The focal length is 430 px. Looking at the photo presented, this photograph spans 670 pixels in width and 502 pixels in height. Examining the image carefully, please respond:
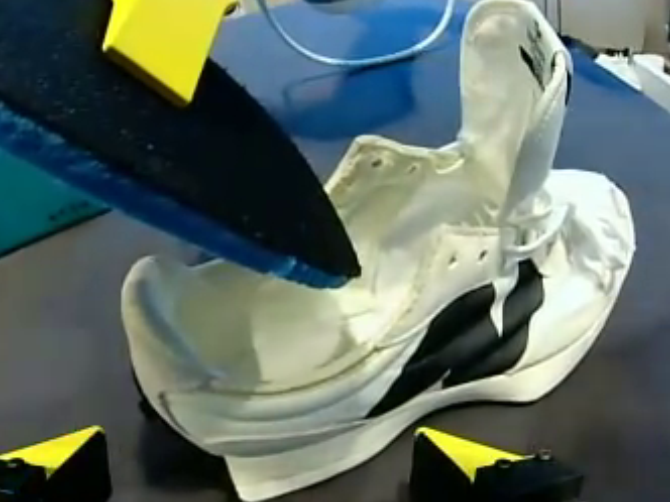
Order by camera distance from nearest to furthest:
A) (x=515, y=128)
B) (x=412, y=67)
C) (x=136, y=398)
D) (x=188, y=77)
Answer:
(x=188, y=77), (x=515, y=128), (x=136, y=398), (x=412, y=67)

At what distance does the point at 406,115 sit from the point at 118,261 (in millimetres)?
306

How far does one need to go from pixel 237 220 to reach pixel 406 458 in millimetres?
173

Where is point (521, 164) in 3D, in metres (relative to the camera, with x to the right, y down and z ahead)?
(0.060, -0.028, 0.125)

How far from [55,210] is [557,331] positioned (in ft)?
1.409

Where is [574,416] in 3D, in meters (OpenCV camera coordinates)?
(0.131, 0.083, 0.190)

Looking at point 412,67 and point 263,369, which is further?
point 412,67

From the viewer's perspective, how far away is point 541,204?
0.160 m

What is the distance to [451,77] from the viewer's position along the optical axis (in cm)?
46.8

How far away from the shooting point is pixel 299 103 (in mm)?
467

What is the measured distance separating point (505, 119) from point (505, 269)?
0.198 feet

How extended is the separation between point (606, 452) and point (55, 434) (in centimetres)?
32.8

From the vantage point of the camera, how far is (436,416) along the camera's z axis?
0.204m

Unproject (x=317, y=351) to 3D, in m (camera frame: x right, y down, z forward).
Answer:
(-0.005, 0.034, 0.143)

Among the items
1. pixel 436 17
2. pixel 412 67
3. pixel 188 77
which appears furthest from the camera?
pixel 436 17

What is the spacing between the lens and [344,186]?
175 mm

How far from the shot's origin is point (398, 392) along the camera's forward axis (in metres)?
0.157

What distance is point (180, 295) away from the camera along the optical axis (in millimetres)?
143

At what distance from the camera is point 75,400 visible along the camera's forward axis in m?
0.233

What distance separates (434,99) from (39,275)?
1.437ft

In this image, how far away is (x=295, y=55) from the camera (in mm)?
591

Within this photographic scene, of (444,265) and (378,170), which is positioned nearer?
(444,265)
